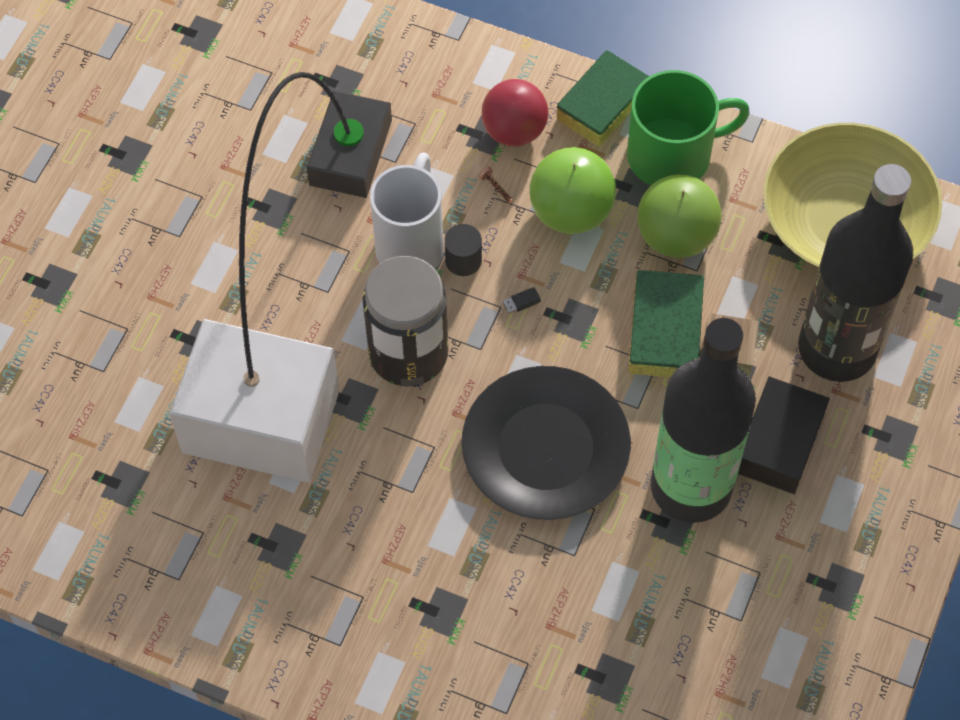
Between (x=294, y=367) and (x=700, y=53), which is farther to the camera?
(x=700, y=53)

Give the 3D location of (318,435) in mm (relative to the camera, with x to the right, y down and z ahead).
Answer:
(-148, 69, 1904)

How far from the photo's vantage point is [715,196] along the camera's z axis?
78.25 inches

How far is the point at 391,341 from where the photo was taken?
1876 millimetres

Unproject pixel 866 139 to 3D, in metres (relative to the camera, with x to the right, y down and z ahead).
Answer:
(0.381, -0.217, 2.045)

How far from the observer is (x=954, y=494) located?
6.262ft

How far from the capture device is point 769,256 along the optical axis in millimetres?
2023

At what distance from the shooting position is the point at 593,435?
76.06 inches

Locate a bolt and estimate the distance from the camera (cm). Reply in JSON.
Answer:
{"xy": [488, 176], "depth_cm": 205.4}

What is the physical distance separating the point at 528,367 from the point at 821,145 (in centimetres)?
37.6

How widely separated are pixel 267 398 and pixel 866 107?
1.370 meters

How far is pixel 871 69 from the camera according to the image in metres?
2.972

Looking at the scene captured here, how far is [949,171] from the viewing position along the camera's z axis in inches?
113.94

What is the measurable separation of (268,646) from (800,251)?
631mm

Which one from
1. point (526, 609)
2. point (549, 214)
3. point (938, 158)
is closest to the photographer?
point (526, 609)

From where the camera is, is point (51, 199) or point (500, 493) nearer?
point (500, 493)

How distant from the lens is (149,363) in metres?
1.973

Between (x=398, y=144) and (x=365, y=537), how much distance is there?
0.424 metres

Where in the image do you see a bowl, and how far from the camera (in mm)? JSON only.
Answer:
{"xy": [841, 184], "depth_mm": 2054}
